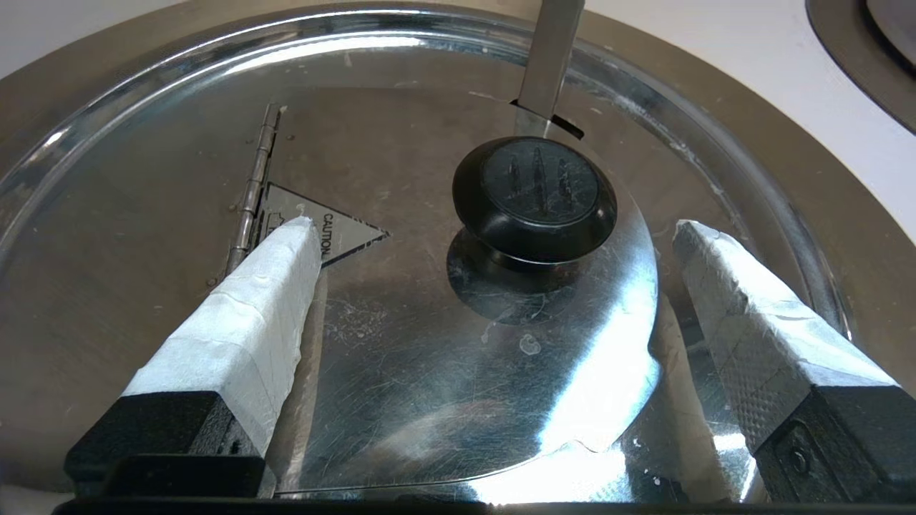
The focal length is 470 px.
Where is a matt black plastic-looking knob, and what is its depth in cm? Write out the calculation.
Position in the image: (532, 194)
Edge pixels: (454, 201), (615, 201)
Size in the image = 615 − 454 = 161 px
True size ≈ 4.5 cm
Depth = focal length × true size ÷ size in the image = 470 × 4.5 ÷ 161 = 13.1 cm
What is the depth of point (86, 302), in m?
0.132
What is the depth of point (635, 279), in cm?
14.7
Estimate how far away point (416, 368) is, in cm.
12.4
